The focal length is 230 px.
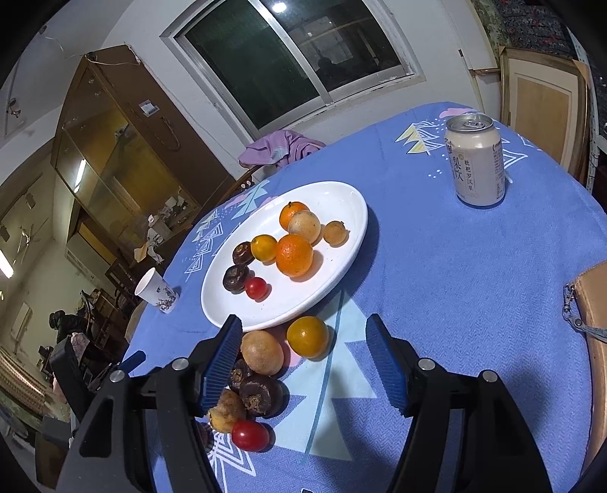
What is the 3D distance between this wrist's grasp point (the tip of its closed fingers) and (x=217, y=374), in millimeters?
62

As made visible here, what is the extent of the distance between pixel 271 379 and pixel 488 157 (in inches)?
11.25

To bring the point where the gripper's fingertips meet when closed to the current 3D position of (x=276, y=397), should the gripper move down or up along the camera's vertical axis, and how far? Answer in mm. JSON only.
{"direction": "down", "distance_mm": 81}

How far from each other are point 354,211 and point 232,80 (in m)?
1.490

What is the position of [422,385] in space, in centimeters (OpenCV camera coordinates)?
(4.1, 4.5, 6.6)

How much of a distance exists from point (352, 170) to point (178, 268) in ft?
1.635

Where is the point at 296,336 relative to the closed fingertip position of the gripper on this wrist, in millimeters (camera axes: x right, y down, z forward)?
(-8, 28, 57)

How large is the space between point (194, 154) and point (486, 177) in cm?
147.4

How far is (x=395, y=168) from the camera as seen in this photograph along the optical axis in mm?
330

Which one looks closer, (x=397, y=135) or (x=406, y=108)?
(x=397, y=135)

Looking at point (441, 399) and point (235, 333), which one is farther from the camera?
point (235, 333)

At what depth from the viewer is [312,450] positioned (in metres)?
0.136

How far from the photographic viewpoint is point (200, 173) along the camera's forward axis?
1253mm

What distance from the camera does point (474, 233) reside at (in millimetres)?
187

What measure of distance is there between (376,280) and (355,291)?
0.076ft

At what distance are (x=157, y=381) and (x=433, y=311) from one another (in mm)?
189

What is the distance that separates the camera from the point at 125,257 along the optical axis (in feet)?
5.325

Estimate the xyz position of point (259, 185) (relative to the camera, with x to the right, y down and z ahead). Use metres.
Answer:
(-0.124, -0.198, 0.604)

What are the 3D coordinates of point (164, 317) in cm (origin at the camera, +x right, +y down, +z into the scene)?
(-30.3, 12.7, 42.5)

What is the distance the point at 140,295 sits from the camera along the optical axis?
0.383m

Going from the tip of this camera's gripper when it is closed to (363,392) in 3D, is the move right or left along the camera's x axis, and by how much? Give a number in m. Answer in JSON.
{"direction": "right", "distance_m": 0.043}

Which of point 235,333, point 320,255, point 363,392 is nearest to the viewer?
point 235,333

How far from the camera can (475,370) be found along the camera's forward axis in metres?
0.116

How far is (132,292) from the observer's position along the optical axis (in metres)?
1.665

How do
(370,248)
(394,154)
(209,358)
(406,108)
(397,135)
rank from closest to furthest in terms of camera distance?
1. (209,358)
2. (370,248)
3. (394,154)
4. (397,135)
5. (406,108)

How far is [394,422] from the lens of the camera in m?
0.125
